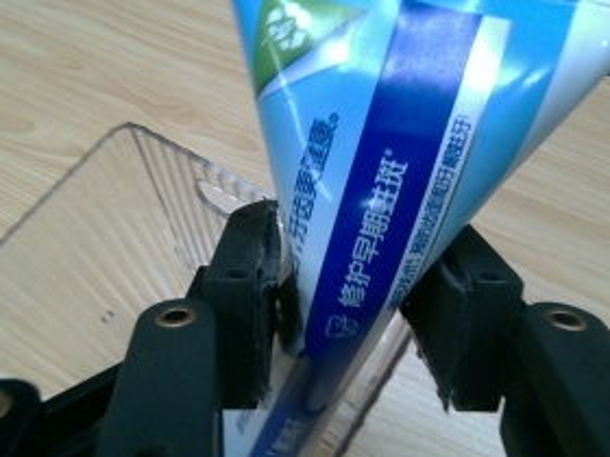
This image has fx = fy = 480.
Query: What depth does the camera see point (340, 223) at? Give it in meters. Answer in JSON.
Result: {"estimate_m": 0.071}
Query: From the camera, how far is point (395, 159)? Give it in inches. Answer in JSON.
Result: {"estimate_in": 2.6}
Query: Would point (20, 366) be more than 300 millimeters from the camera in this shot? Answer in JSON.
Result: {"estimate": false}
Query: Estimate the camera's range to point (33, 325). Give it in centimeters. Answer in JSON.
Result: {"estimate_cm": 23.8}
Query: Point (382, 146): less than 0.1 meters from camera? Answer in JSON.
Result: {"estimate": true}
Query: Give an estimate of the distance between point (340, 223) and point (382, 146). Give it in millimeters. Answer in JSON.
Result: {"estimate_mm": 13}
